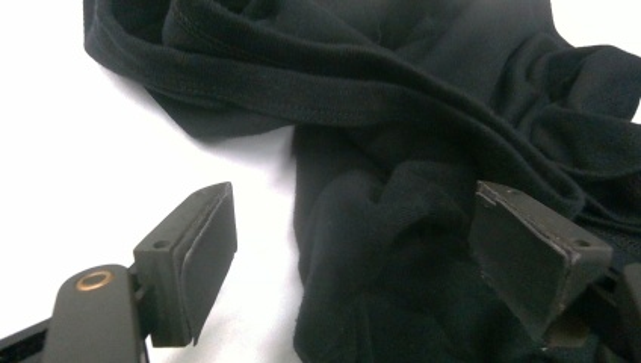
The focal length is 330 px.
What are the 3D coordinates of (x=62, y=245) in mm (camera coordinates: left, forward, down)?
(93, 117, 23)

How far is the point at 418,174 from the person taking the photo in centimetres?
12.0

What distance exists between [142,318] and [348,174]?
8.4cm

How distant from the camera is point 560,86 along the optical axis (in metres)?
0.190

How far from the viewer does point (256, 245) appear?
0.445ft

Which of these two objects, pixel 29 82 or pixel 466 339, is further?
pixel 29 82

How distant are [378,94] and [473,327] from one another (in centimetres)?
8.3

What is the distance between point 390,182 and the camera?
0.119 metres

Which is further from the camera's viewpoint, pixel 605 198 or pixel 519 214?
pixel 605 198

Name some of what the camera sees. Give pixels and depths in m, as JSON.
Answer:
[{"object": "cloth", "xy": [392, 97], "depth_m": 0.107}]

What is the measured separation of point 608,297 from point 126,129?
166 millimetres

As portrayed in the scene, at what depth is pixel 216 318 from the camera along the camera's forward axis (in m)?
0.121

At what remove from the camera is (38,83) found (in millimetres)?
140

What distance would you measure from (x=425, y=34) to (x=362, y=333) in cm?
15.1

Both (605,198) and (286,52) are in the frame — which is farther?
(605,198)

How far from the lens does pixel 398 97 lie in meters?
0.107

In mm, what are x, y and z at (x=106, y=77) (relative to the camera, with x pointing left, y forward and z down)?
(98, 149, -48)

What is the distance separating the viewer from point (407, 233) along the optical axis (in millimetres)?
114
